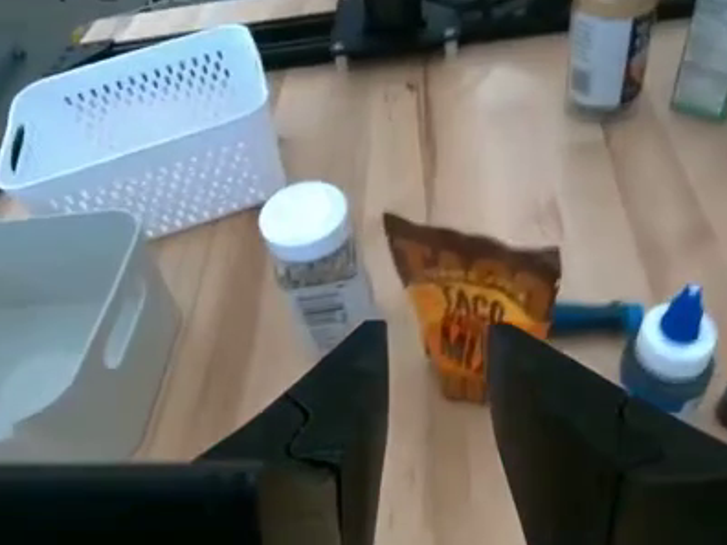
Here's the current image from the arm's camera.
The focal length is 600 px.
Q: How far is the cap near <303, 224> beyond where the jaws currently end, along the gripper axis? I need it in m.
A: 0.181 metres.
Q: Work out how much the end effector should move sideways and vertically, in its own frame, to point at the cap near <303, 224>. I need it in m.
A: Left by 0.050 metres, then down by 0.033 metres.
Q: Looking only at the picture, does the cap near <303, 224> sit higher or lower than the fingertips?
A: Higher.
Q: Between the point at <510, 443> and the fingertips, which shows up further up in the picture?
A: The fingertips.
